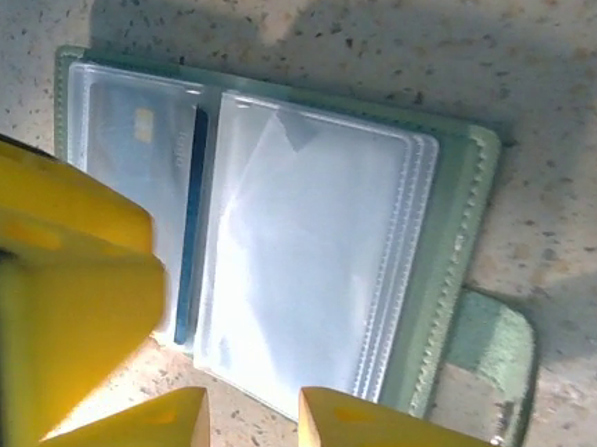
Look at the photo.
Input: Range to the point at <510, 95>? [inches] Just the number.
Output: 5.1
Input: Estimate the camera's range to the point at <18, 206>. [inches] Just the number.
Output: 4.8
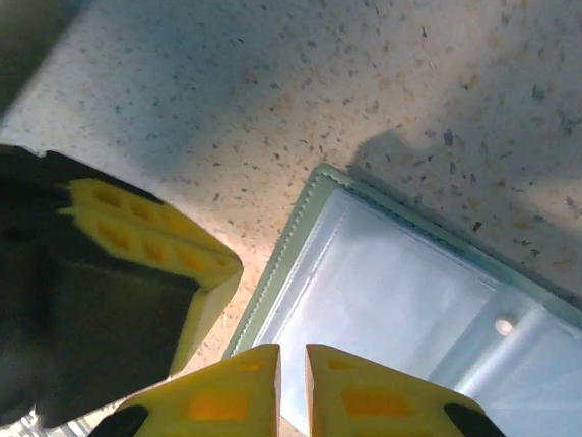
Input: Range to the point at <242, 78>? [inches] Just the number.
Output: 6.3
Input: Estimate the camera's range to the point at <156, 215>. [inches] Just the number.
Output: 5.0
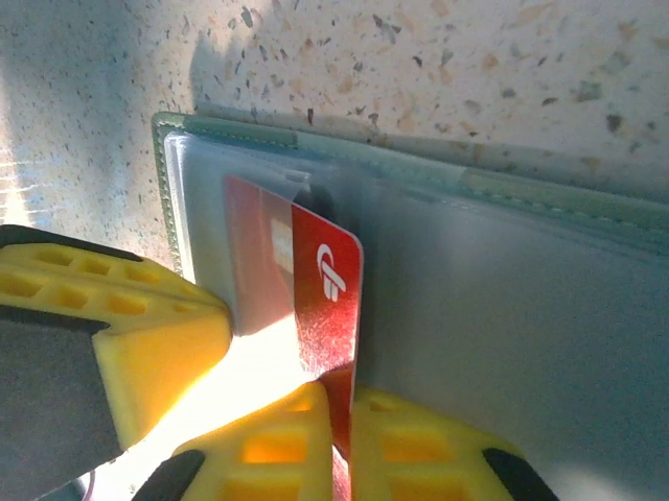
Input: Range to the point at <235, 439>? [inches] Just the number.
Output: 2.6
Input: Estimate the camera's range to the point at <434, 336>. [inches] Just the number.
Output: 3.3
